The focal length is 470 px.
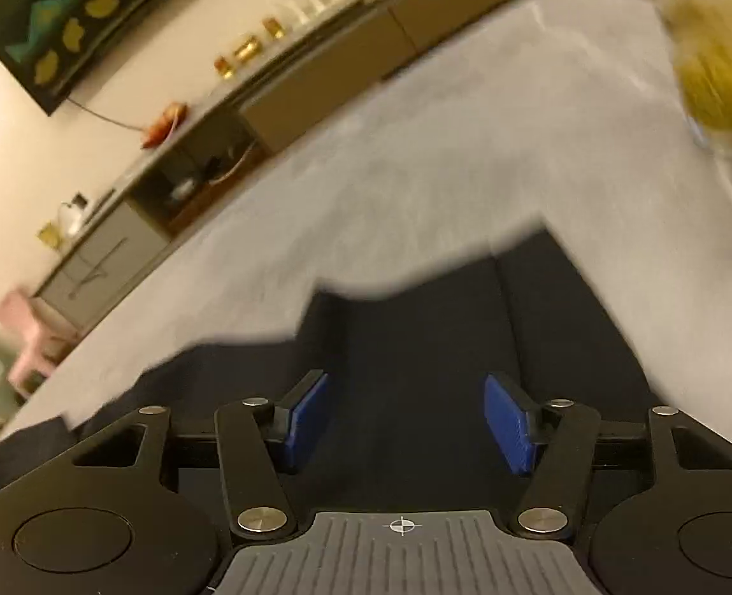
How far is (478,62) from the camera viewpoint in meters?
0.448

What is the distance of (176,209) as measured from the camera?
1647 mm

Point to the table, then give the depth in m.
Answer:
(462, 160), 0.352 m

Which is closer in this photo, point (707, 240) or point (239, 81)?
point (707, 240)

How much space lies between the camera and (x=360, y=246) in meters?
0.360

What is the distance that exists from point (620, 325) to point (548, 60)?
0.973 feet

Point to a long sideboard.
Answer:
(334, 64)

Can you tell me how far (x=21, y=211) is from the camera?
173.5 centimetres

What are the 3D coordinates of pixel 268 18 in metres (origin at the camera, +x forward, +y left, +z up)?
(1.537, 0.385, 1.038)

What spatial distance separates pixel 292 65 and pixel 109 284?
1061 millimetres

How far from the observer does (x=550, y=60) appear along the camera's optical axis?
374 mm

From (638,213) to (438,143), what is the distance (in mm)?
201

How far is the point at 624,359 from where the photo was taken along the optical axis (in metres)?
0.182

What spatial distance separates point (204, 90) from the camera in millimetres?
1658

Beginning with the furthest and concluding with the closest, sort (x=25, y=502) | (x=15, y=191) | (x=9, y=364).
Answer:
(x=9, y=364), (x=15, y=191), (x=25, y=502)

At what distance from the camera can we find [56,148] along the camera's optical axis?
1618mm

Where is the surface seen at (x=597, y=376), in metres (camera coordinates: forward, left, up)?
(0.178, -0.095, -0.033)

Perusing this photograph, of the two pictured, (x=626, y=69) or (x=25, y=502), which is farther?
(x=626, y=69)

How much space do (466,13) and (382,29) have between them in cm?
29.7
